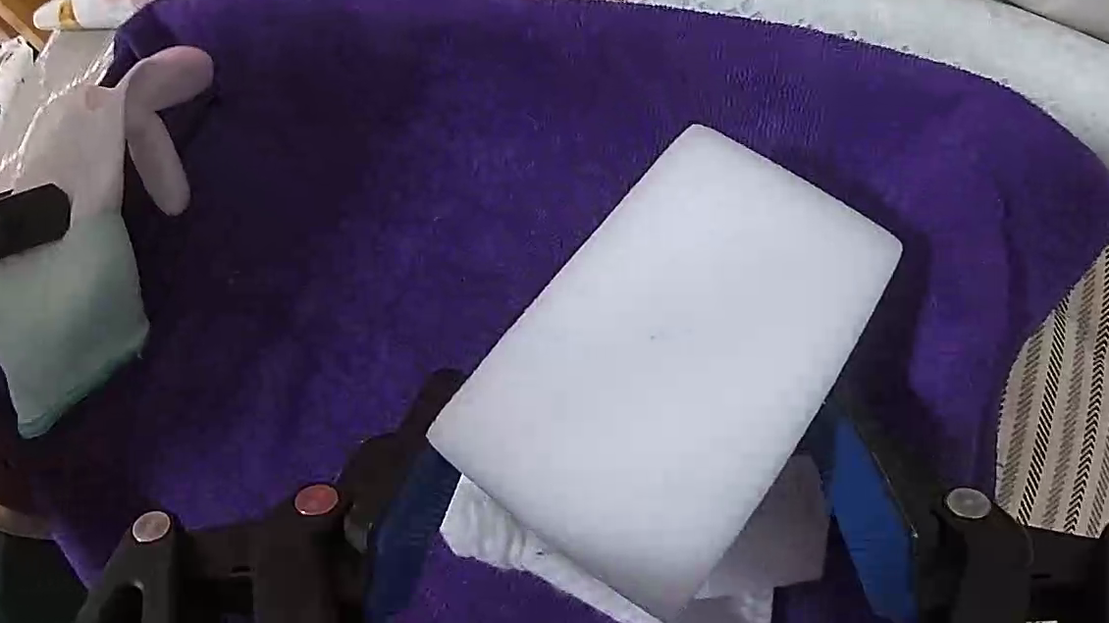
Q1. How broad is the white foam sponge?
A1. ~5 cm.

Q2. I need to know which of the purple towel and the white foam sponge is farther from the camera.
A2. The purple towel.

